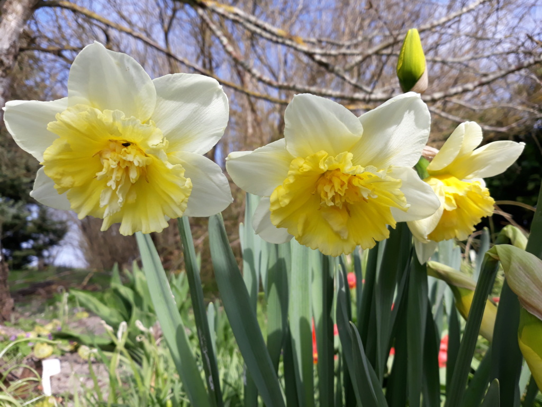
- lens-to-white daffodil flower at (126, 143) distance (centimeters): 23.7
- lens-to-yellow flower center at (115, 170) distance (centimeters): 22.1
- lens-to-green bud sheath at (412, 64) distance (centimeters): 25.4
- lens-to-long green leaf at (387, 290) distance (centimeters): 27.0
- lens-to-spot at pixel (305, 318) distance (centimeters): 32.5
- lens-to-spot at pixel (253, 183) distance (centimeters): 22.4
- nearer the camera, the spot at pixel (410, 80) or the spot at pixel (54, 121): spot at pixel (54, 121)
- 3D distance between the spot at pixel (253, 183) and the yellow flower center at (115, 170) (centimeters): 6.3
